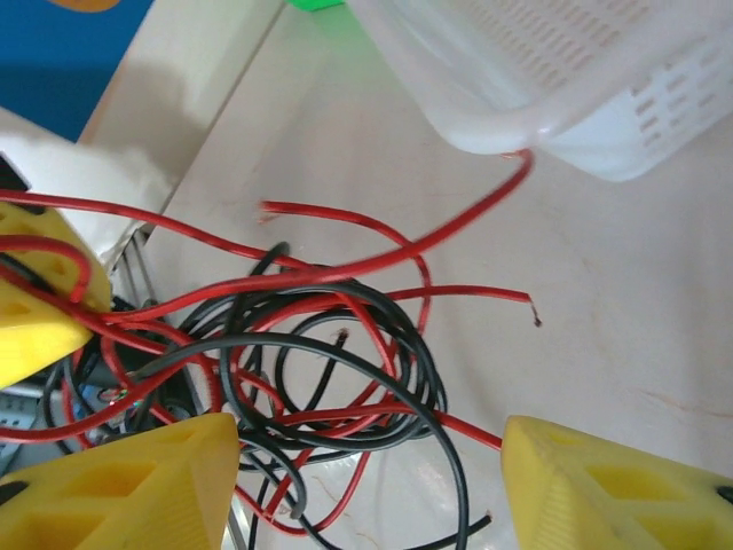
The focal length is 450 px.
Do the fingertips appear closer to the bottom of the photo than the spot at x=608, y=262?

yes

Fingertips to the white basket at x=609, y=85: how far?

10.4 centimetres

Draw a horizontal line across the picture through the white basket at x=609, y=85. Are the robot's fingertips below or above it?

below

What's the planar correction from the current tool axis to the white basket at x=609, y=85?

6.0 centimetres right / 6.4 centimetres up

